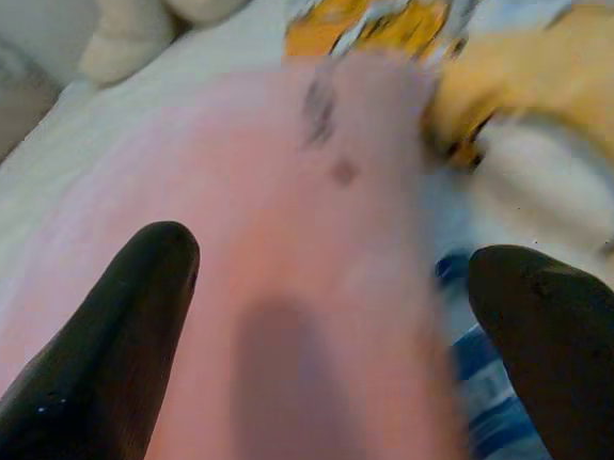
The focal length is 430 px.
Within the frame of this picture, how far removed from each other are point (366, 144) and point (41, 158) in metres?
0.852

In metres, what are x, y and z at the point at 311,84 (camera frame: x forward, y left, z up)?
(0.222, -0.002, 0.074)

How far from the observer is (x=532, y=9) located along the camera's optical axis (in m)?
0.381

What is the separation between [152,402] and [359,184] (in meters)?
0.125

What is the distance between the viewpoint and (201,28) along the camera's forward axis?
3.103 feet

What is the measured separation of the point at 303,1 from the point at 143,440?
756mm

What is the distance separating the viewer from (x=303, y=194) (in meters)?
0.166

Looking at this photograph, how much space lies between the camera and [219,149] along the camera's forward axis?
186 millimetres

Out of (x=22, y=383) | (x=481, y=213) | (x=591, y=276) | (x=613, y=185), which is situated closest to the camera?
(x=22, y=383)

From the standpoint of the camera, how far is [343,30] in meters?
0.545

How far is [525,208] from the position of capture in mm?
235

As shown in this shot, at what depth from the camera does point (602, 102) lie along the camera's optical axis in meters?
0.233

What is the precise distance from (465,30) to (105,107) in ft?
2.408

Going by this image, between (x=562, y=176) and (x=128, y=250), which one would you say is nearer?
(x=128, y=250)

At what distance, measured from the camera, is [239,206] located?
0.162 m

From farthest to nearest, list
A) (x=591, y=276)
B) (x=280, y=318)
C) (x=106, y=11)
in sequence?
(x=106, y=11), (x=280, y=318), (x=591, y=276)

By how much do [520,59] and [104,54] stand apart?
938 millimetres

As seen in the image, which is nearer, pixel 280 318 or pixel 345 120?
pixel 280 318

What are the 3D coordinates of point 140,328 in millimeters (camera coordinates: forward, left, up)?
(71, 27, -16)

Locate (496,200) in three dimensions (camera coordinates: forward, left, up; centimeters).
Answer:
(25.1, -10.8, 1.7)

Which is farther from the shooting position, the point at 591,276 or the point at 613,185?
the point at 613,185

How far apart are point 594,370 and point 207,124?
0.588 ft

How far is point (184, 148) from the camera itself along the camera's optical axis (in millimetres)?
194
